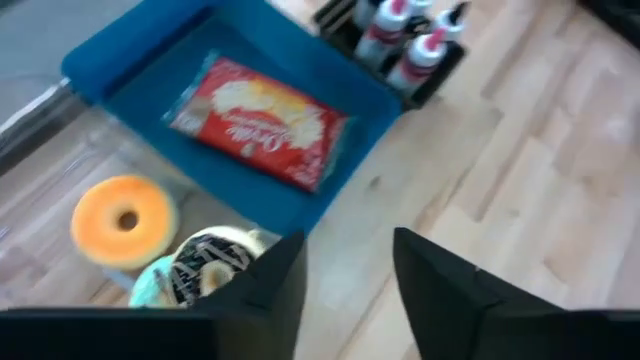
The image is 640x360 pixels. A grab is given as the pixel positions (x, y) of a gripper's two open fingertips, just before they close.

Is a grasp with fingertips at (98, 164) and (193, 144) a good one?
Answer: No

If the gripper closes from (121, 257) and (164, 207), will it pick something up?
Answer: No

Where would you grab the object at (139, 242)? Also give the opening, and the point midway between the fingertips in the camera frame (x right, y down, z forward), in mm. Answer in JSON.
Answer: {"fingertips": [[106, 270], [158, 181]], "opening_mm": 90, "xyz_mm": [-176, 38, 298]}

